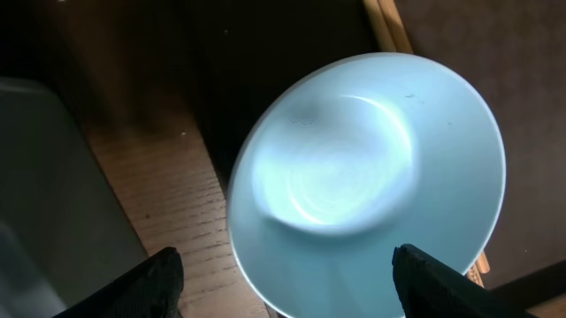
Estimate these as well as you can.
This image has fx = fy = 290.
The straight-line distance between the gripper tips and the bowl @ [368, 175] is 8 centimeters.
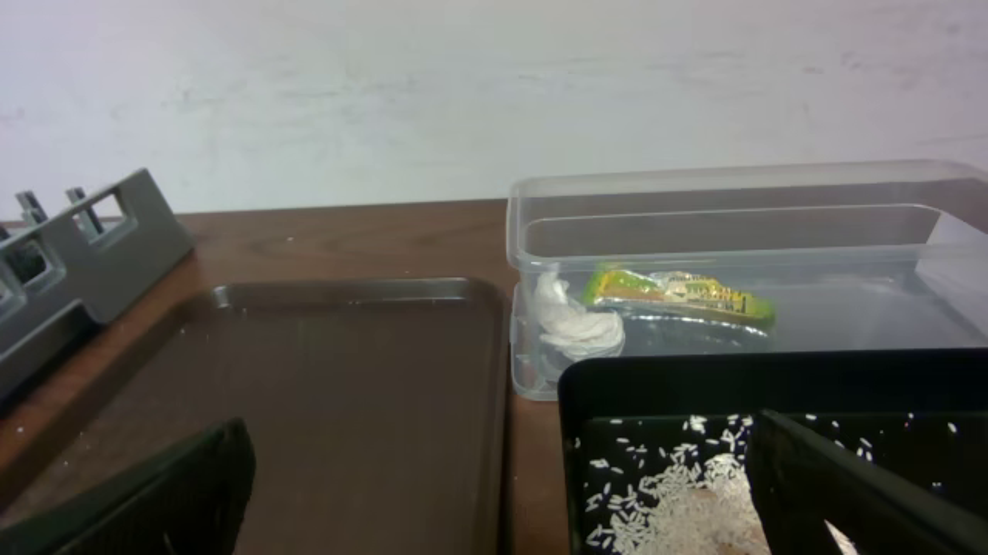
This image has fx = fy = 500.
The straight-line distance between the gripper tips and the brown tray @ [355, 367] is 29 centimeters.
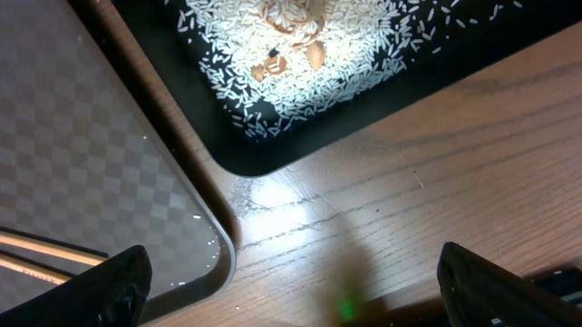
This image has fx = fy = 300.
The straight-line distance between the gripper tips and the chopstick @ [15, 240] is 26 centimeters.
